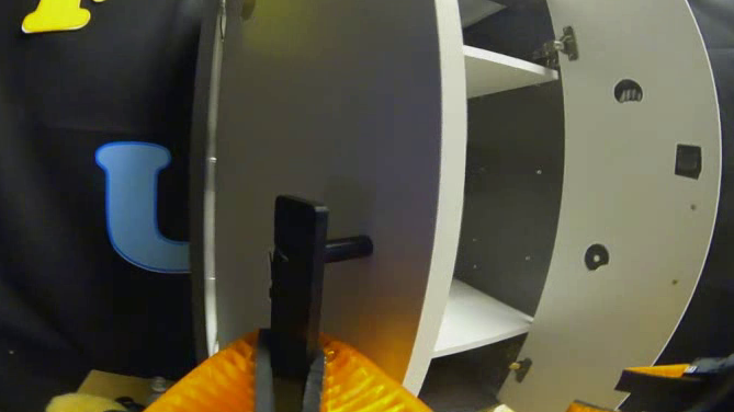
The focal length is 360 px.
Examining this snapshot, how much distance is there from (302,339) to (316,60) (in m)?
0.171

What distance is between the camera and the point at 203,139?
0.305 m

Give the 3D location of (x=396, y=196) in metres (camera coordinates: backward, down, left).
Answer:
(-0.157, -0.005, -0.013)

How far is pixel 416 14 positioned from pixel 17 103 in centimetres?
83.5

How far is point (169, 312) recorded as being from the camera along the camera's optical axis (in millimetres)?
677

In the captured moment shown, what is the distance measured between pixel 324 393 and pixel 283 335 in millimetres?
34

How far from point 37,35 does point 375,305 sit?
894mm

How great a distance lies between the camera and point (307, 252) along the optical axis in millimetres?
115

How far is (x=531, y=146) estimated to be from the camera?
51.2cm

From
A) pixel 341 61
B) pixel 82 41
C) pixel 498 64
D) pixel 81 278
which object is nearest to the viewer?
pixel 341 61

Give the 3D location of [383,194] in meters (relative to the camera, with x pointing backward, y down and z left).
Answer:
(-0.163, -0.006, -0.008)

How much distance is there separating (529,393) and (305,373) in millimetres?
558

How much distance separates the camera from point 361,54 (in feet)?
0.544

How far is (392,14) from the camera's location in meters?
0.146

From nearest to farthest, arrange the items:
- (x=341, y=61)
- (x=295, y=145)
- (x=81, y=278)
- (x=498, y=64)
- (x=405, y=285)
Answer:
(x=405, y=285), (x=341, y=61), (x=295, y=145), (x=498, y=64), (x=81, y=278)

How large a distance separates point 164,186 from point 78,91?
312mm

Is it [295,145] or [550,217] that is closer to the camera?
[295,145]

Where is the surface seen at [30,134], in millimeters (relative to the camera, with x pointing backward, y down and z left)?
(-468, -155, 697)

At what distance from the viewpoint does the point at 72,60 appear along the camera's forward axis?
0.484 metres

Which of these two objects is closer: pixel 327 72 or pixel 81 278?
pixel 327 72

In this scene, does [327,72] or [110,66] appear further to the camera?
[110,66]

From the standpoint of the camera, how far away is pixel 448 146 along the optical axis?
0.138 meters

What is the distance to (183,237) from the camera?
668 mm
